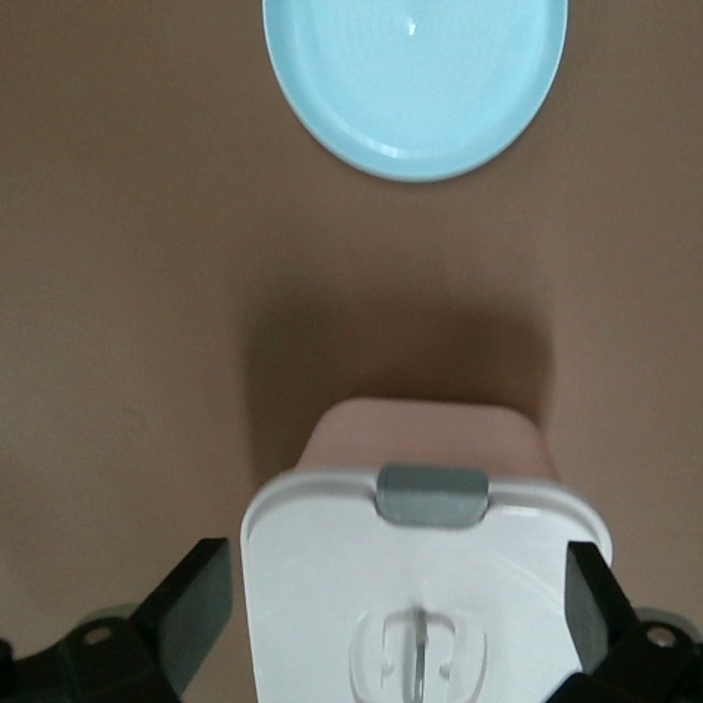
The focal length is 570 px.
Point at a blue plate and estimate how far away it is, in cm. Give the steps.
Position in the image: (416, 81)
Edges: (283, 91), (548, 91)
Size in the image = 548 − 283 = 265 px
Real size ≈ 17.1 cm
Distance = focal length × real size ÷ size in the image = 570 × 17.1 ÷ 265 = 36.8 cm
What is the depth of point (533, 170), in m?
0.400
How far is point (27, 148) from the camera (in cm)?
39.9
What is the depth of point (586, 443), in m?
0.497
